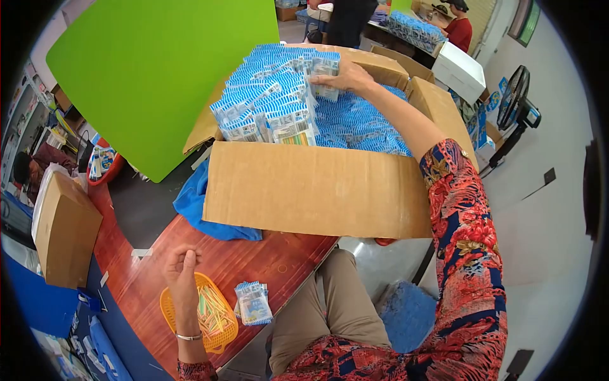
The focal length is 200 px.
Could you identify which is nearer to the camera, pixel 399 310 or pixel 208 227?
pixel 208 227

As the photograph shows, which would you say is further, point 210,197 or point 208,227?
point 208,227

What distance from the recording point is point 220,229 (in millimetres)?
485

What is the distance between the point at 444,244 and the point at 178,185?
66.4 centimetres

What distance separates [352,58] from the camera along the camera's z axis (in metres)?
0.379

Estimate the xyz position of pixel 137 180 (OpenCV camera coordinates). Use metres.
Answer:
(-0.609, -0.038, 0.556)

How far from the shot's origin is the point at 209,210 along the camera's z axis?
270mm

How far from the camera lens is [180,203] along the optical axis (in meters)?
0.507

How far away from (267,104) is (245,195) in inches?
5.82

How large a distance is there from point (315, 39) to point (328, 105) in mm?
1705

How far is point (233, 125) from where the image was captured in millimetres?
291

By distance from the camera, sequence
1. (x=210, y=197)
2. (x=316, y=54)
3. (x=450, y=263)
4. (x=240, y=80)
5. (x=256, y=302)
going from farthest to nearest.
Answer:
1. (x=256, y=302)
2. (x=316, y=54)
3. (x=240, y=80)
4. (x=210, y=197)
5. (x=450, y=263)

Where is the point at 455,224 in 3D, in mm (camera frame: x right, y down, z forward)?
(177, 38, 168)

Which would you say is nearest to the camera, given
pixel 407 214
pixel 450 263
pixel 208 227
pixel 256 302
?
pixel 450 263

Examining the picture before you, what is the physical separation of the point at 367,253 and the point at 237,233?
0.852 meters

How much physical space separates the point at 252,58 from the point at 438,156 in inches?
15.17

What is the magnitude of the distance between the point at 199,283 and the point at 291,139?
0.435m

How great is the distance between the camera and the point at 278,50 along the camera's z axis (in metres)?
0.350

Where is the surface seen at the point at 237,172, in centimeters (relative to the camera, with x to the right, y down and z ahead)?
(-9.0, -2.7, 27.6)

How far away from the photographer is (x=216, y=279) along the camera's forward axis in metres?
0.454

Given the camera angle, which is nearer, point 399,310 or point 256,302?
point 256,302

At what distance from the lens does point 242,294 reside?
1.402 feet

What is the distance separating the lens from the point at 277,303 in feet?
1.434
